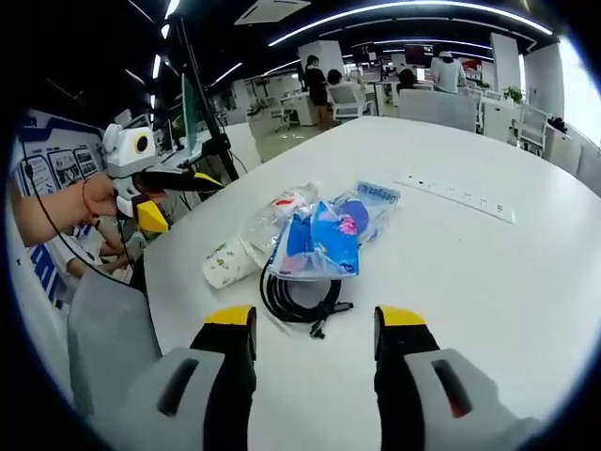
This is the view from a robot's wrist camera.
For this photo, is pixel (293, 150) or the white power strip at pixel (455, 198) closer to the camera?
the white power strip at pixel (455, 198)

For this photo, is pixel (225, 234) or pixel (413, 318) closer to the camera?
pixel (413, 318)

For this photo, is pixel (160, 175) or pixel (243, 135) closer to the camera?
pixel (160, 175)

For this photo, is pixel (439, 209) or pixel (153, 203) closer to the camera?
pixel (153, 203)

